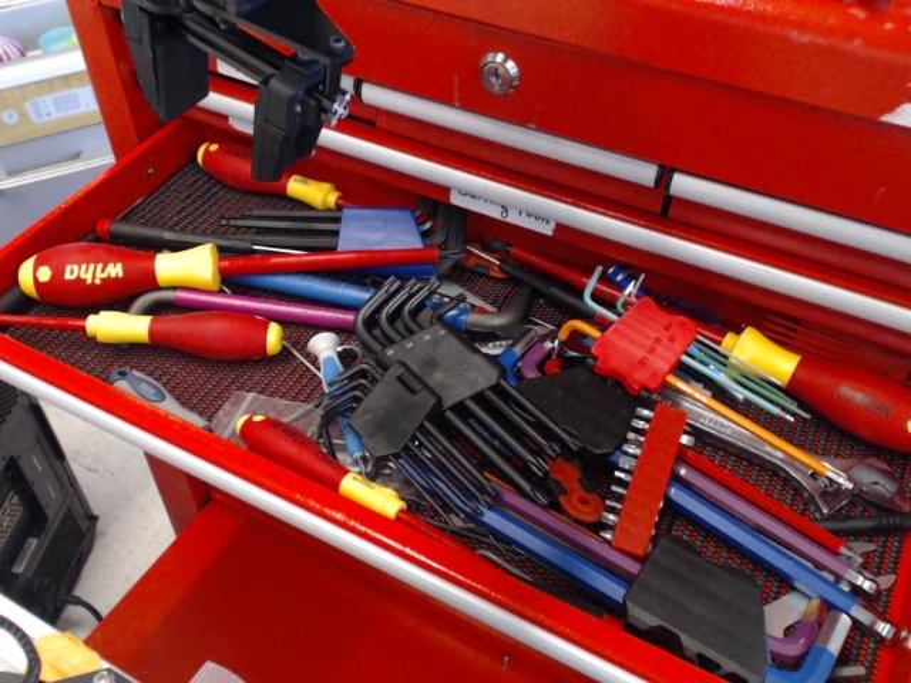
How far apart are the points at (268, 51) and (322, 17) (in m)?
0.03
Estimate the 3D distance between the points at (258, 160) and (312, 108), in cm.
3.4
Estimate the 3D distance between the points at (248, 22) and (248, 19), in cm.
0.1
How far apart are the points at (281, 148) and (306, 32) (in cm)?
4.3
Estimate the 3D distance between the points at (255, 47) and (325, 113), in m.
0.04
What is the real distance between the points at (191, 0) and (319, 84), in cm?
4.8
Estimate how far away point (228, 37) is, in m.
0.30
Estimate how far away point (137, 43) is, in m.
0.31
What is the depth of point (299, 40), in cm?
27.8
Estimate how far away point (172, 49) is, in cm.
32.4
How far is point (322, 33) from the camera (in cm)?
28.3
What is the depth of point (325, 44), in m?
0.28
